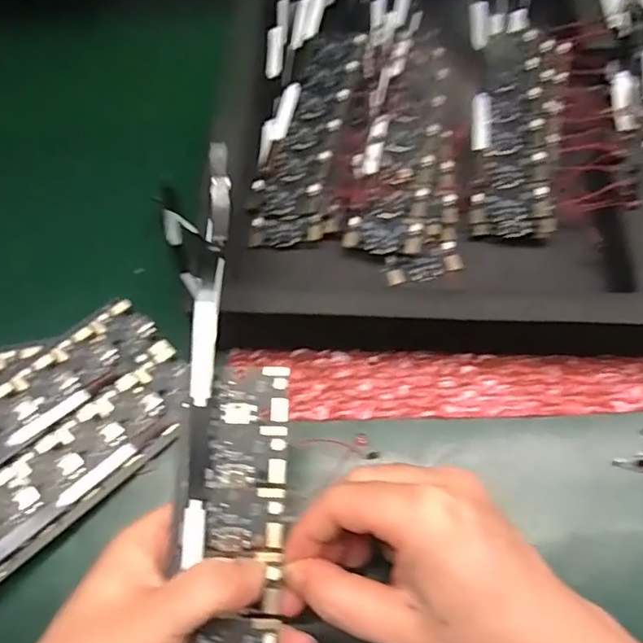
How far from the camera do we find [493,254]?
0.948 ft

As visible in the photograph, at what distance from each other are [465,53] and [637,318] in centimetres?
19.2

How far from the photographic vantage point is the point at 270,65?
1.157 feet

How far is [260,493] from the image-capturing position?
0.639 ft

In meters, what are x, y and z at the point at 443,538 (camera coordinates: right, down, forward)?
(0.036, 0.064, 0.156)

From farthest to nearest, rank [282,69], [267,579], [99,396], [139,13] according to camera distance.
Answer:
[139,13] > [282,69] > [99,396] > [267,579]

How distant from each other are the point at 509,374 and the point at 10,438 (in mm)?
237

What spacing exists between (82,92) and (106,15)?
0.095m

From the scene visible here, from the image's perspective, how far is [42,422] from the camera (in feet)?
0.849

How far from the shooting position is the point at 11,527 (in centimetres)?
23.8

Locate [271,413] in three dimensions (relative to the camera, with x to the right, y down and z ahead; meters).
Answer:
(-0.018, 0.034, 0.203)

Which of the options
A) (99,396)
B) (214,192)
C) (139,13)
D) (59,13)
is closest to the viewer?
(214,192)

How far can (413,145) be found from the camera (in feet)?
1.019

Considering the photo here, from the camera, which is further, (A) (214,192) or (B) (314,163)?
(B) (314,163)

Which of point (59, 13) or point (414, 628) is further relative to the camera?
point (59, 13)

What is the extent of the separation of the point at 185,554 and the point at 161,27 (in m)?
0.769

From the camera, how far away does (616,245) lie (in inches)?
10.58

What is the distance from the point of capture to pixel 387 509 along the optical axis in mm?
165

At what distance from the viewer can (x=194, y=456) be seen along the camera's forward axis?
0.195 meters

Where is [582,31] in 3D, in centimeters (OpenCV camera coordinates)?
(15.4, -16.9, 34.0)

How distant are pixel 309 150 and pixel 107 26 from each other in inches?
21.57

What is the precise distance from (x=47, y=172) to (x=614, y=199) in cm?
65.2

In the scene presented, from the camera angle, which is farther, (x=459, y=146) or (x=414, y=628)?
(x=459, y=146)
